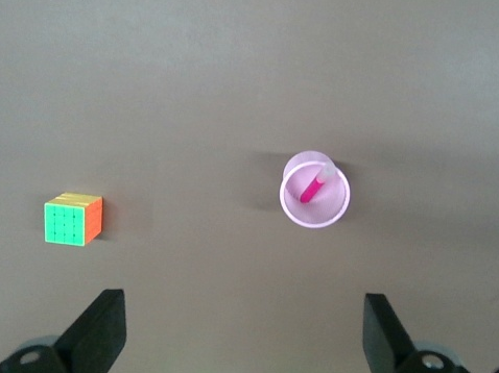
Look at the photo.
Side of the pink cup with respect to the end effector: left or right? right
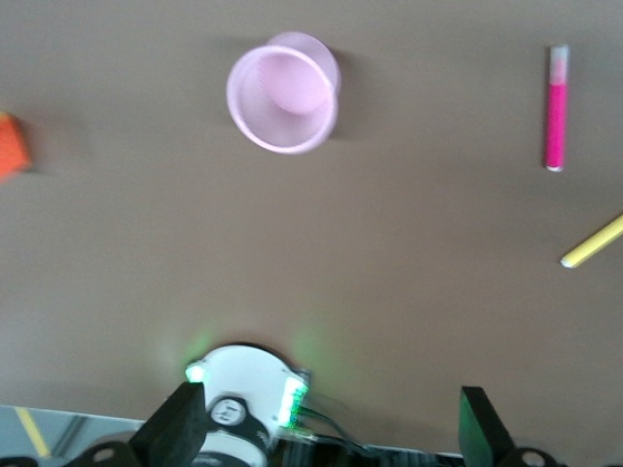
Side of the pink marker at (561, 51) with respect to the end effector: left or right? right
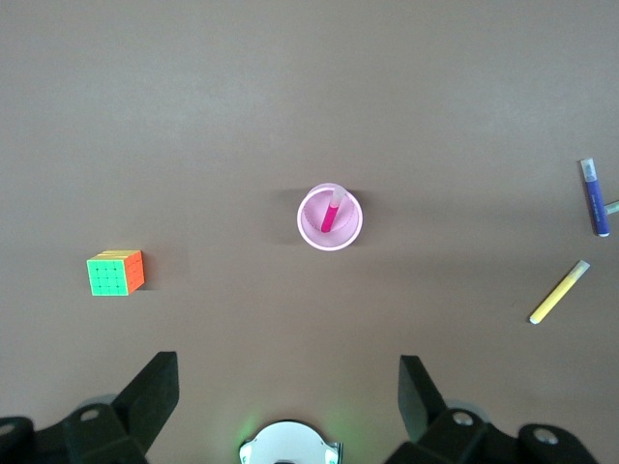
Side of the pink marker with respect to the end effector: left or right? right
